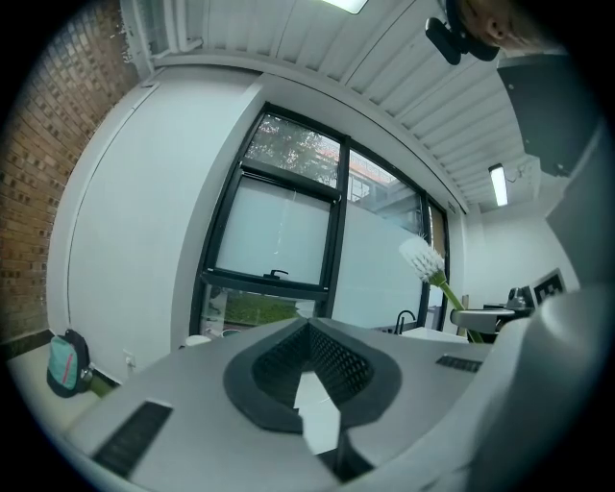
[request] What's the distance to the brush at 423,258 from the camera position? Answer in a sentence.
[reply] From the lens, the brush at 423,258 is about 22 cm away.
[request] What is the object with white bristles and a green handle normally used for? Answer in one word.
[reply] Cleaning
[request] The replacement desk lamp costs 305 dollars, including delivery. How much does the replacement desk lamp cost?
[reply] The replacement desk lamp costs 305 dollars.
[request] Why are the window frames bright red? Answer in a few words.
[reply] They're not red; they're dark.
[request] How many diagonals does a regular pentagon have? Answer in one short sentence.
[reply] A regular pentagon has five diagonals.
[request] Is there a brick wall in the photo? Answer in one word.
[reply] Yes
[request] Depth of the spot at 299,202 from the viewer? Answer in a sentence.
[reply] The camera sees the spot at 299,202 at a depth of 134 cm.
